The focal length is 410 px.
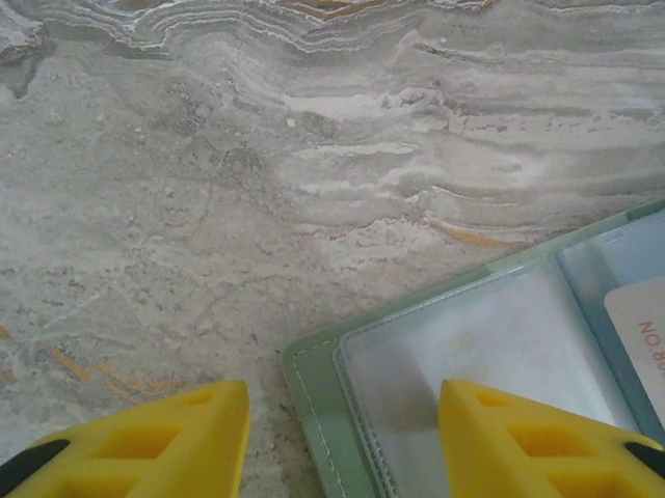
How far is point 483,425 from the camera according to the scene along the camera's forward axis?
68mm

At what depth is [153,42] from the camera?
4.52 inches

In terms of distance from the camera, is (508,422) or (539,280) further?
(539,280)

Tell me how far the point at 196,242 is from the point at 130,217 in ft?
0.06

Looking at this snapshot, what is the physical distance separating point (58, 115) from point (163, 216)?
0.134 ft

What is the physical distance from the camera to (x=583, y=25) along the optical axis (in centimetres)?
12.7

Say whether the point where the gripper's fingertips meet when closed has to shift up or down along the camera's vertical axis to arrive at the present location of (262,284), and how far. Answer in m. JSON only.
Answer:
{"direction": "up", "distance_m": 0.026}

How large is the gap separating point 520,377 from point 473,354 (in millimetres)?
13

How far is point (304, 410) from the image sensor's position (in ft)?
0.32

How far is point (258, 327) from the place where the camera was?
102 millimetres

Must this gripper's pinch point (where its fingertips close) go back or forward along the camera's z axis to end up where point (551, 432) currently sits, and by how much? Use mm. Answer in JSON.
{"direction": "back", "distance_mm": 24}

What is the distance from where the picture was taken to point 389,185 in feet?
0.37

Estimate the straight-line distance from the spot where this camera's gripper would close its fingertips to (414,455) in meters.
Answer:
0.02

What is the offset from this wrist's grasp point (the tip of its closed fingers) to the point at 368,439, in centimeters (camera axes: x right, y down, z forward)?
(0.6, 1.1, 0.5)

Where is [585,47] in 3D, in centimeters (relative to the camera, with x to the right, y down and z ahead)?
(7.7, -6.3, 12.5)

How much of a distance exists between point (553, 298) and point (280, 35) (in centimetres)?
10.6

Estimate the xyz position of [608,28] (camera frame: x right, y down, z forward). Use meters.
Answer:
(0.085, -0.070, 0.127)

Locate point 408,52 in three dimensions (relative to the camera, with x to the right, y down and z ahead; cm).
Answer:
(2.1, -5.9, 12.0)

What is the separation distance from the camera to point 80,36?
0.372ft

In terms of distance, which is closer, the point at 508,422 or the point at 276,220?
the point at 508,422

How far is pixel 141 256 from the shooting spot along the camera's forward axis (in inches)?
4.05

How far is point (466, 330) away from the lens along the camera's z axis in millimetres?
104

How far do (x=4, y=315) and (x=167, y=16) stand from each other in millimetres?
91
